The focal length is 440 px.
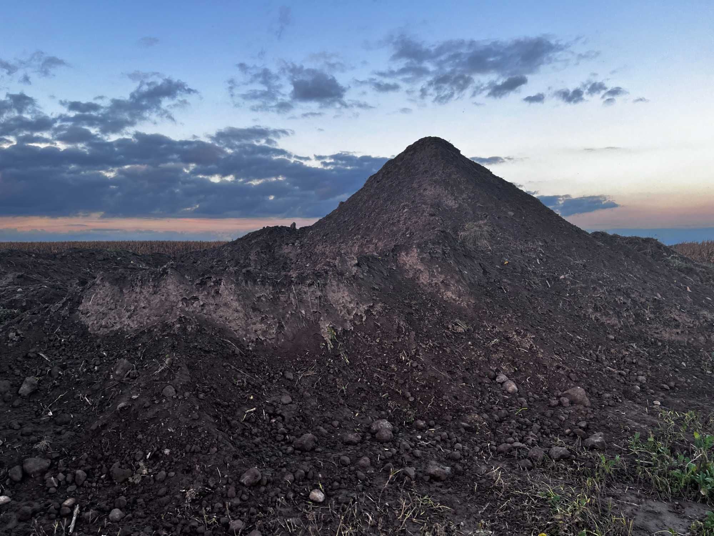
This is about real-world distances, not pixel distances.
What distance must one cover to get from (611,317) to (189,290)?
24.0ft

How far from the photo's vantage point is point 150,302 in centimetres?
586

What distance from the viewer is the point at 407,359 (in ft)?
19.0

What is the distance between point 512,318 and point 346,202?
24.2 ft

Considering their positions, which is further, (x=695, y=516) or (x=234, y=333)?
(x=234, y=333)

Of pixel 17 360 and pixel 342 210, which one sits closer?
pixel 17 360

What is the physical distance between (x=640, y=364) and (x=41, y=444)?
7.91 metres

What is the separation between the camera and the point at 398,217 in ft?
35.9

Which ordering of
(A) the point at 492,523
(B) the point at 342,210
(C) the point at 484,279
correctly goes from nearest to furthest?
1. (A) the point at 492,523
2. (C) the point at 484,279
3. (B) the point at 342,210

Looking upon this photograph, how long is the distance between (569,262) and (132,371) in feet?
29.0

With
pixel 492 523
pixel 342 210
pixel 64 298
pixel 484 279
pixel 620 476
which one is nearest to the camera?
pixel 492 523

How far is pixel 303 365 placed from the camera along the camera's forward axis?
18.3ft

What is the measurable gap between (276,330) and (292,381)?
88 centimetres

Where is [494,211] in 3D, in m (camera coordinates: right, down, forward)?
(3.47, -1.42, 10.99)

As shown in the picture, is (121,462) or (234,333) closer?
(121,462)

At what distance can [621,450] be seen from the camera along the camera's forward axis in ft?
14.9

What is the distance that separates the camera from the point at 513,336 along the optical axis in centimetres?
668

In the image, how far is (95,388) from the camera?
4738mm

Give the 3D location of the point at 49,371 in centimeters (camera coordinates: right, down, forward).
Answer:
(-353, 119, 502)

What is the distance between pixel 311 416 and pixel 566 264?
729cm

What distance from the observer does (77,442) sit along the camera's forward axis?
13.2 ft

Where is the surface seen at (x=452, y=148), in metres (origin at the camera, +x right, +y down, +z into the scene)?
(2.95, -3.67, 13.45)

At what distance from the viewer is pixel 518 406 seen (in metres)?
5.49
